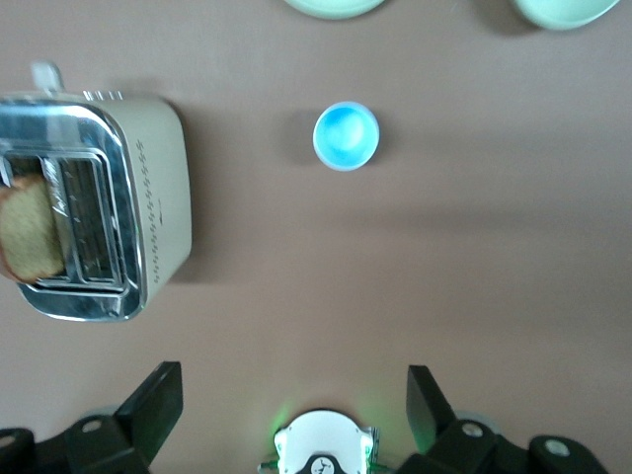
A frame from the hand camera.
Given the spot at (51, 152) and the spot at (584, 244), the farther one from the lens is the spot at (584, 244).
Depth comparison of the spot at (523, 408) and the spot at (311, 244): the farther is the spot at (523, 408).
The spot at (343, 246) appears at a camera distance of 591 mm.
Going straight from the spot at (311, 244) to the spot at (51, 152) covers 345 mm.
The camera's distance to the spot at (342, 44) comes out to 495 mm.
